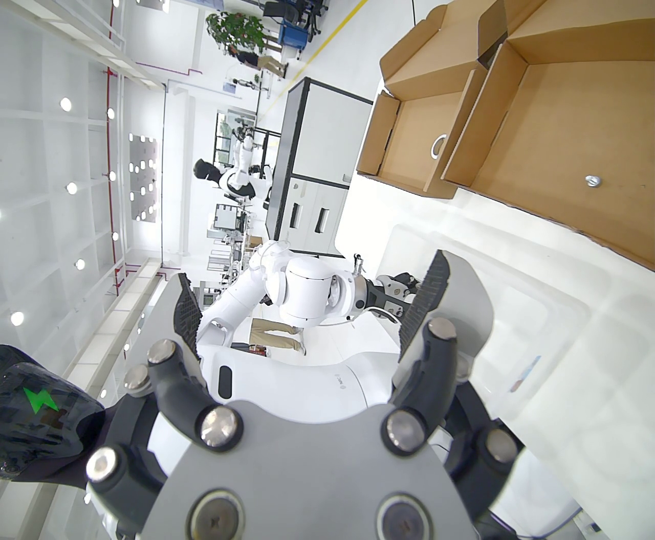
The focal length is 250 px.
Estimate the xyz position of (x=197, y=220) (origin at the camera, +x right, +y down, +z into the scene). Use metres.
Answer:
(-2.627, -0.946, 5.464)

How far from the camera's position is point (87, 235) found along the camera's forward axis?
4.375 metres

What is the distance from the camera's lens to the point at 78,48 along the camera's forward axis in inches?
126.76

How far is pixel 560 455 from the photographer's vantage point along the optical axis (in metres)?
0.267

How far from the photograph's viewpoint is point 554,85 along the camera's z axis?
306mm

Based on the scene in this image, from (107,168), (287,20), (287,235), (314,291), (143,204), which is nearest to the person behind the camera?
(314,291)

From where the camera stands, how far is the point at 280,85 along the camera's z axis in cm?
455.3

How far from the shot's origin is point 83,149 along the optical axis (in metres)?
3.941

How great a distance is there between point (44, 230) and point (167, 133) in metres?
2.794

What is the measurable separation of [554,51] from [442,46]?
295 millimetres

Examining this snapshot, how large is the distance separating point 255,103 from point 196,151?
158.8cm

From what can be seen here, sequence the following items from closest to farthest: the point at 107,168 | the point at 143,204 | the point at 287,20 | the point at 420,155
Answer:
the point at 420,155 → the point at 287,20 → the point at 107,168 → the point at 143,204

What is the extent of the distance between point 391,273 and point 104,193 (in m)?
6.126

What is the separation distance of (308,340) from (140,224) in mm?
4686

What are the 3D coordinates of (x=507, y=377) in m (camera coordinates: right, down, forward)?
(0.286, 0.169, 0.343)

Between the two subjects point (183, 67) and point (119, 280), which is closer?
point (183, 67)

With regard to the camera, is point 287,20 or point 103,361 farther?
point 103,361

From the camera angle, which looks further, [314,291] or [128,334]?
[128,334]

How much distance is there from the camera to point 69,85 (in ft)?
11.127

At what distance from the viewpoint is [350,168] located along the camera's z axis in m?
1.089

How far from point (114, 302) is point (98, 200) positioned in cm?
211.7

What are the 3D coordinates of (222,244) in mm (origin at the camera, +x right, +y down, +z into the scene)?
(-1881, -371, 4974)

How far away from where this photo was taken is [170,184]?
5.247 meters
